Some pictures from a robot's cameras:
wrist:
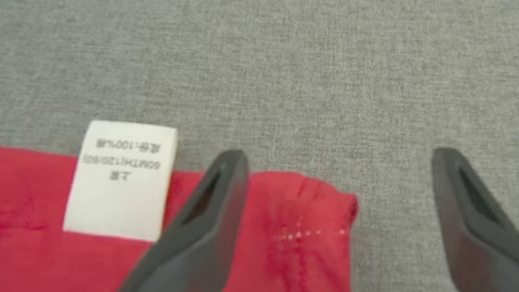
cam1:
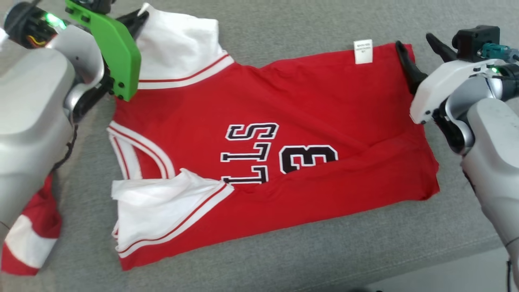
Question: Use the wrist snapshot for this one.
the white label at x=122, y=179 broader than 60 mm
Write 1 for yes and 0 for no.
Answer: 0

